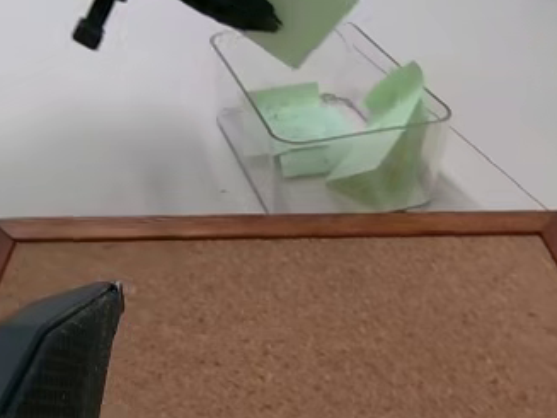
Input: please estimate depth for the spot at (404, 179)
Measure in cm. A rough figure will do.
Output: approx. 36 centimeters
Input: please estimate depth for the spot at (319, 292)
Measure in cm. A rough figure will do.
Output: approx. 29 centimeters
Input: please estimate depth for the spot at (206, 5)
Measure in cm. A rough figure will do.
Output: approx. 32 centimeters
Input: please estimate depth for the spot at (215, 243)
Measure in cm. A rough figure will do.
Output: approx. 32 centimeters
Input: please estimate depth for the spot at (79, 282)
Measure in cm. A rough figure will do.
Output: approx. 30 centimeters
